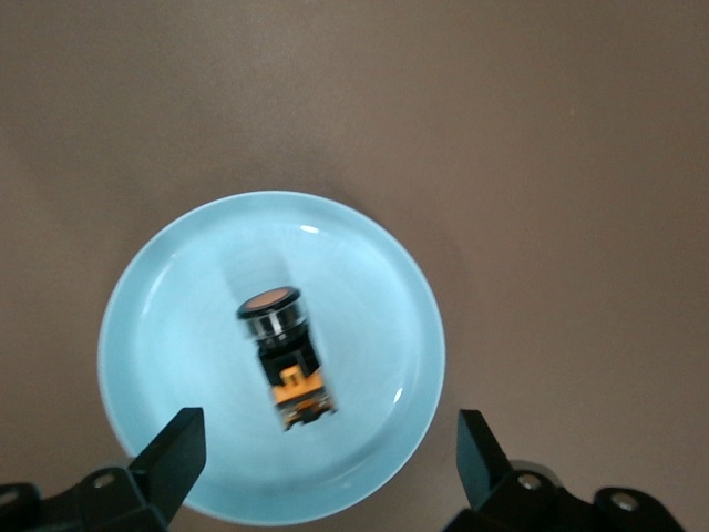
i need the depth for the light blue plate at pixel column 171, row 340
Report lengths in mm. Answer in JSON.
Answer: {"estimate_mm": 241}
